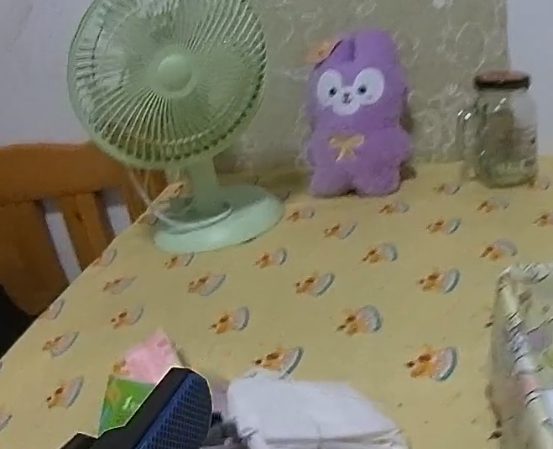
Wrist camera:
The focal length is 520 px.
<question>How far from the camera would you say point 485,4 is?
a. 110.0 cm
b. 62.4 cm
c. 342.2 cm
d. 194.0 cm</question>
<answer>b. 62.4 cm</answer>
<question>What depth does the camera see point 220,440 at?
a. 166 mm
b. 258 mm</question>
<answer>b. 258 mm</answer>
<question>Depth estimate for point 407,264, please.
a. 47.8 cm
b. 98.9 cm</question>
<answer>a. 47.8 cm</answer>
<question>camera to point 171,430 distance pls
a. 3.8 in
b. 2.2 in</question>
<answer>a. 3.8 in</answer>
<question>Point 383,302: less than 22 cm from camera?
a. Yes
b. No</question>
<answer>b. No</answer>
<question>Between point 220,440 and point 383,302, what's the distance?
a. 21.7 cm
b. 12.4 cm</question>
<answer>a. 21.7 cm</answer>
